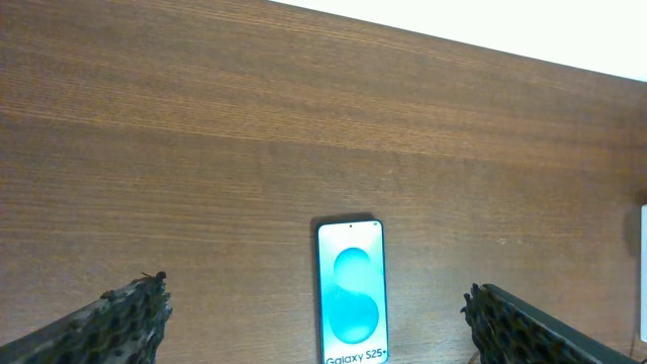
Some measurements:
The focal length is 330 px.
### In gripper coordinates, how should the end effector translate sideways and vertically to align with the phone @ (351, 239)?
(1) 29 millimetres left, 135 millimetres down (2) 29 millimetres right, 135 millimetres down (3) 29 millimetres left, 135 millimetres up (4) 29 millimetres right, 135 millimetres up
2

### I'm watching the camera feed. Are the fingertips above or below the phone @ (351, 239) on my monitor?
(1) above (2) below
2

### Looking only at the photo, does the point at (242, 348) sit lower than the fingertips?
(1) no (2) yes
2

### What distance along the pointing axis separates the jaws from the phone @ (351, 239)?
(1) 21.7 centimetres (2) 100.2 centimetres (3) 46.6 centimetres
1

